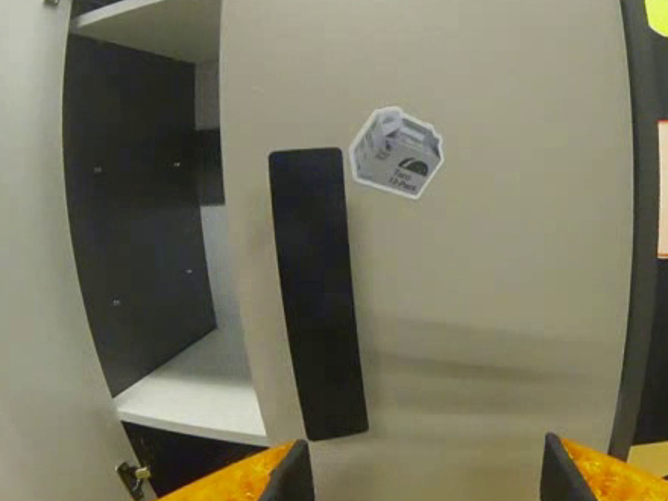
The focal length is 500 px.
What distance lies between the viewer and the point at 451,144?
273 millimetres

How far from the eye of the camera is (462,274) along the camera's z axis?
29.1cm

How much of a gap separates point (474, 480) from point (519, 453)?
0.044 m

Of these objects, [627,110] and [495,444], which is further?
[495,444]

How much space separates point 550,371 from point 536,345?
2.7cm

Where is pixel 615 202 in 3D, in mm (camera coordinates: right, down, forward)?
(179, -35, 270)

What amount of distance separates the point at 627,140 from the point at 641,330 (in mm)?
154

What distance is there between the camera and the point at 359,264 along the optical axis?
294 mm

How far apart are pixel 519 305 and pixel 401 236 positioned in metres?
0.094

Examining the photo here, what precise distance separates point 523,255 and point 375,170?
0.360 feet

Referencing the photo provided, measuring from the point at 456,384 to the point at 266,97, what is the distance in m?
0.243

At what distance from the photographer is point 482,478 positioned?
0.326 meters

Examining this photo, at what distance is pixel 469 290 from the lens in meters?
0.293

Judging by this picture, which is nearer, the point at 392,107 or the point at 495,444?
the point at 392,107

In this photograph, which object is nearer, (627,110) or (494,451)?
(627,110)

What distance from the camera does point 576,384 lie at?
0.988 feet

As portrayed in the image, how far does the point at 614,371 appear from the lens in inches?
11.66

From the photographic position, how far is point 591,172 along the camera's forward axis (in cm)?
26.7

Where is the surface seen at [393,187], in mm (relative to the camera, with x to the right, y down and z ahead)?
(35, -42, 282)

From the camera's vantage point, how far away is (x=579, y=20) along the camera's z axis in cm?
24.6

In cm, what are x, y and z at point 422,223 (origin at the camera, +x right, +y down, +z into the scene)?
(5.3, -1.8, 28.6)
